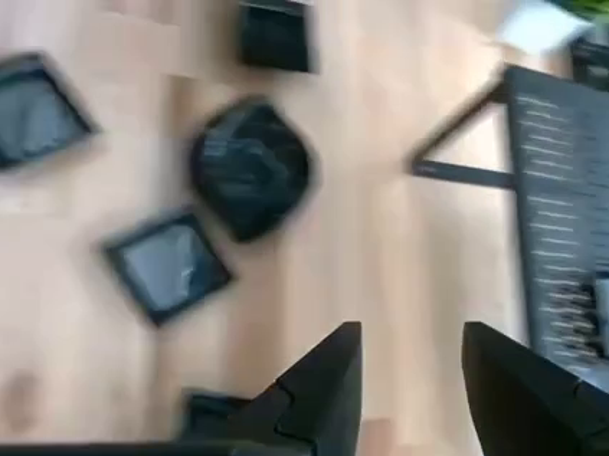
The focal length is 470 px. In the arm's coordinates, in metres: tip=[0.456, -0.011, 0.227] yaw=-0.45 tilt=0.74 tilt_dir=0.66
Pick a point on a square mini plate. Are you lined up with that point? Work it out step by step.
Square mini plate: at (169, 266)
Spot straight below the gripper: (261, 377)
Gap right in the image ≈ -0.066 m
Gap up in the image ≈ 0.067 m
Image right, in the arm's axes = (cos(yaw), sin(yaw)) = (cos(-0.45), sin(-0.45)) = (0.900, -0.435)
Image up, in the arm's axes = (-sin(yaw), cos(yaw)) = (0.435, 0.900)
Move = gap right × image right + gap up × image up = -0.066 × (0.900, -0.435) + 0.067 × (0.435, 0.900) = (-0.030, 0.089) m
Target = tip + move = (0.456, -0.011) + (-0.030, 0.089) = (0.426, 0.078) m
Distance to move = √((-0.030)² + 0.089²) = 0.094 m
Lined up (within 0.02 m)? 0.094 ≥ 0.02, so no
